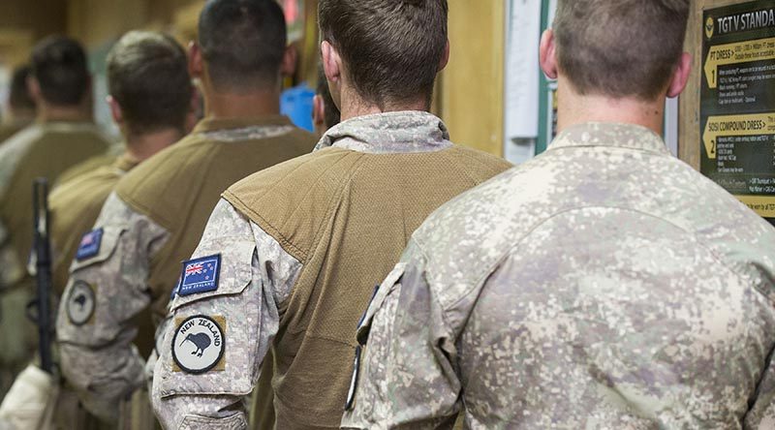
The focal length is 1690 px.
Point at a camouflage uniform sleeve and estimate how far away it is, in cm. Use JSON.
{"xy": [107, 308], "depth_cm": 277.3}
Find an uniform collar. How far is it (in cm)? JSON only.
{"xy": [388, 134], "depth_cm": 213.6}
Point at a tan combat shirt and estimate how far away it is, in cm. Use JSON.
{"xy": [153, 247], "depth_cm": 273.8}
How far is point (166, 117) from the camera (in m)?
3.130
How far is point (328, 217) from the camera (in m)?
2.097
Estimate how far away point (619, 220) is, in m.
1.785
